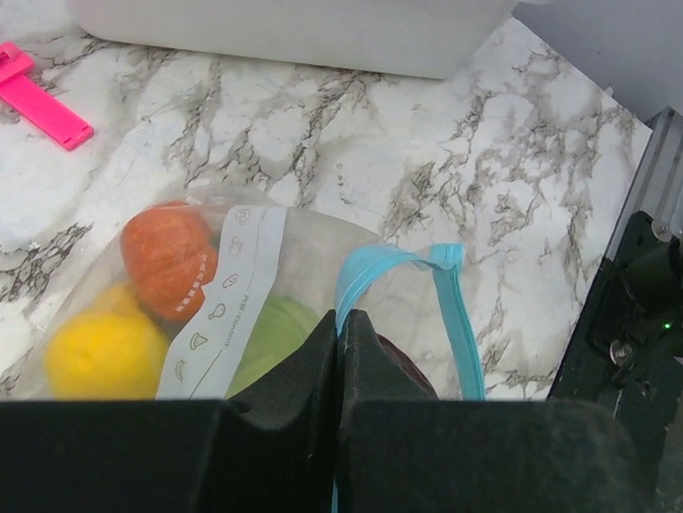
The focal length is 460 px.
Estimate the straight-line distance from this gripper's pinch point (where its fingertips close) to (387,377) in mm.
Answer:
61

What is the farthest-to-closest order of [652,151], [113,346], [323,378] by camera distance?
[652,151], [113,346], [323,378]

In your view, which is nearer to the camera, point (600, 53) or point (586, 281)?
point (586, 281)

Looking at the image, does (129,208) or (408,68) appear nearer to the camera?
(129,208)

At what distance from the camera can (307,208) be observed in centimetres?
39.8

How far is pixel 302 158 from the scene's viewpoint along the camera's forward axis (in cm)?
41.6

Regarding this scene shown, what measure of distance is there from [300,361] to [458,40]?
0.425 meters

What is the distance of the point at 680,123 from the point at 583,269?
340 millimetres

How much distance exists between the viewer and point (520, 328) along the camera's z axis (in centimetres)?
41.4

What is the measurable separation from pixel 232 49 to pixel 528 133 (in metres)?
0.330

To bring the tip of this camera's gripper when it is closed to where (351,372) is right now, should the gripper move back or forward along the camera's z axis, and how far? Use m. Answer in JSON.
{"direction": "back", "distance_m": 0.058}

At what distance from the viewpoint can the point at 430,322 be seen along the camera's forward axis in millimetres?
391

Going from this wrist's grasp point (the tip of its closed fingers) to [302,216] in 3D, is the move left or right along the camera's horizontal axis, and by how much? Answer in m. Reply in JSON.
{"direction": "left", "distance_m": 0.033}

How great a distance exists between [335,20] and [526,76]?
0.283 metres

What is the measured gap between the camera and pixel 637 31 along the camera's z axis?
567mm

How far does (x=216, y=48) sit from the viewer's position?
41.6 centimetres

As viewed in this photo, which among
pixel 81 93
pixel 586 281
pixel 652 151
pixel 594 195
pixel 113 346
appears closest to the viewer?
pixel 113 346

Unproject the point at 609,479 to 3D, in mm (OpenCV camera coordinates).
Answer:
(18, 15, 29)

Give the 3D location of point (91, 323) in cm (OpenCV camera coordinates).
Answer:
(-13.8, 3.7, 26.1)

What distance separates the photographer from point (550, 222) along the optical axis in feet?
1.558

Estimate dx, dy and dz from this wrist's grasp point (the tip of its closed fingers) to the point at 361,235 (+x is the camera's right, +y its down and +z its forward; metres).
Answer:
(0.017, -0.038, 0.252)

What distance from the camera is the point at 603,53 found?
607 mm

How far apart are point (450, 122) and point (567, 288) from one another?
8.22 inches

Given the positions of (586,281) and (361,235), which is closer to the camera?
(361,235)

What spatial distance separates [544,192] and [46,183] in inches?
18.03

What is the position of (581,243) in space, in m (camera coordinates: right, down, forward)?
(0.255, -0.014, 0.477)

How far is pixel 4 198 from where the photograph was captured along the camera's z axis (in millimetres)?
333
